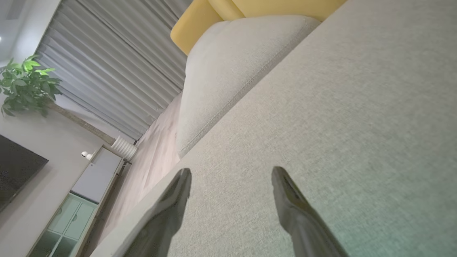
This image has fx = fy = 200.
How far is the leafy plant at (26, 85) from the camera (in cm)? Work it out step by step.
Physical size: about 69.2 cm
Edge pixels: (26, 110), (27, 58)
Size in the image = sqrt((27 - 26)^2 + (110 - 58)^2) = 52 px
Depth = focal length * physical size / size in the image = 200 * 69.2 / 52 = 266.2 cm
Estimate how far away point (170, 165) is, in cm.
168.4
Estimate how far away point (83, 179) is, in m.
2.27
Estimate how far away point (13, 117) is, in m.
2.40
